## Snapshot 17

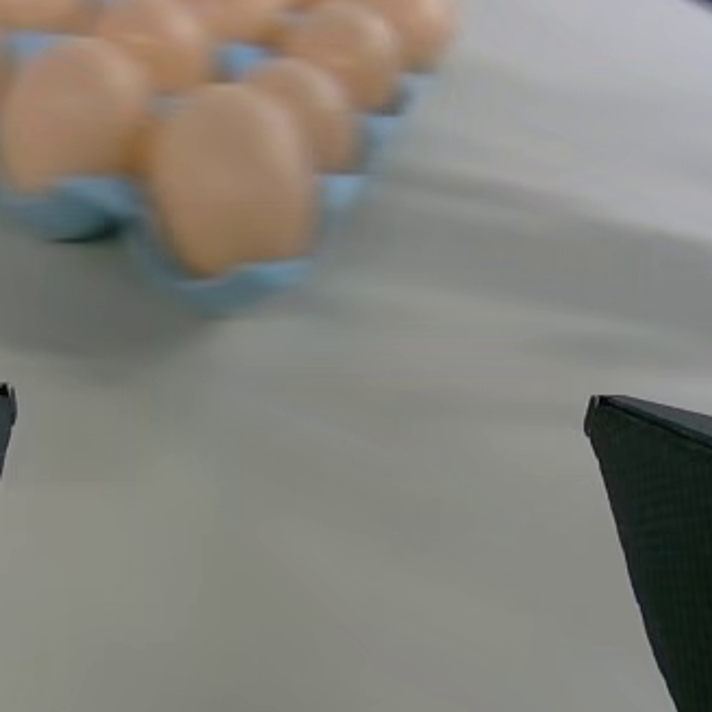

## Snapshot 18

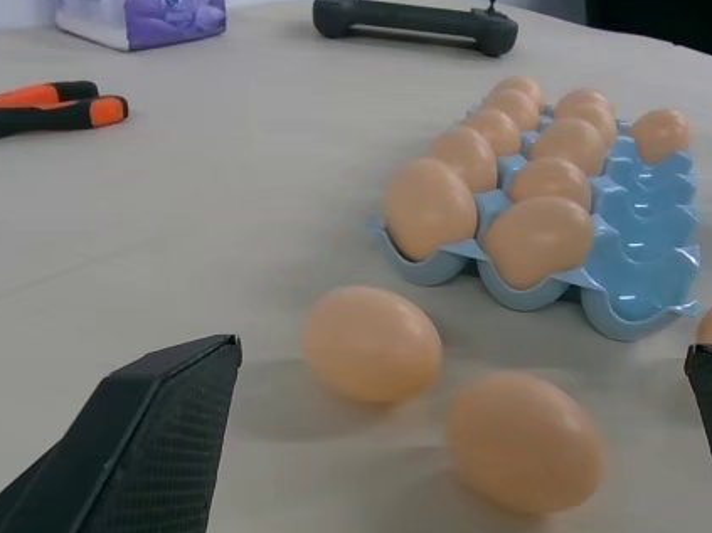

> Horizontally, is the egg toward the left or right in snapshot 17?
Left.
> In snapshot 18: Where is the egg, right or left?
Right.
